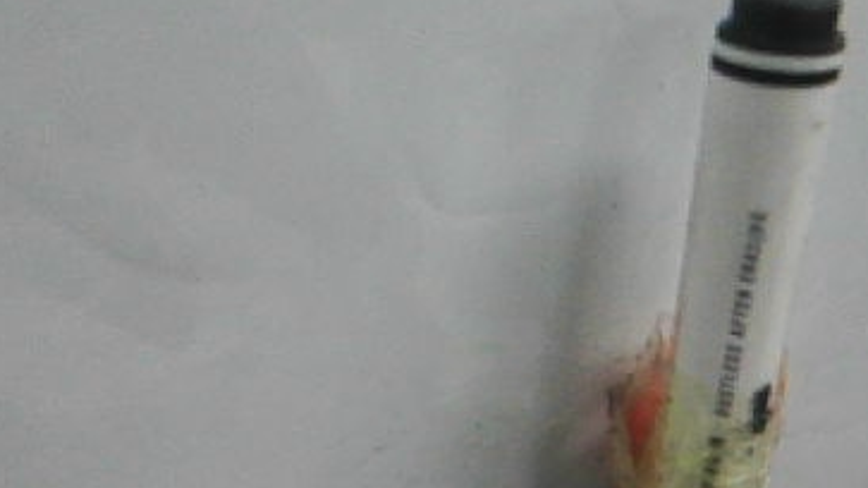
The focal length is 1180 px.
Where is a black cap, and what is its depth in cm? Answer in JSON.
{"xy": [775, 17], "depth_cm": 12.7}
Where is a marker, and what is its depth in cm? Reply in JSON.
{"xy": [699, 403], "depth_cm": 14.7}
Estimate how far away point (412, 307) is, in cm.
14.1
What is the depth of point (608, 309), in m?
0.15
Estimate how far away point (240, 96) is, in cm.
12.1
